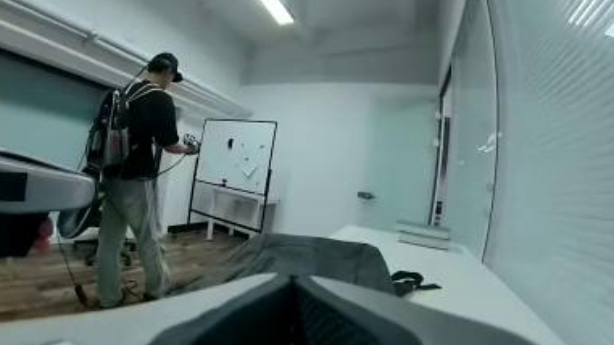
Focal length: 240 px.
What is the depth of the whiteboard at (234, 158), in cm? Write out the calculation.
True size ~ 91.0 cm
Endpoints: (230, 187), (241, 121)
Size in the image = sqrt((241 - 230)**2 + (187 - 121)**2) = 67 px
Distance from the camera = focal length * true size / size in the image = 240 * 91.0 / 67 = 326.0 cm
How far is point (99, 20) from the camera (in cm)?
202.6
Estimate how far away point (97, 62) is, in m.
2.071
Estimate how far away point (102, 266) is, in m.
1.285
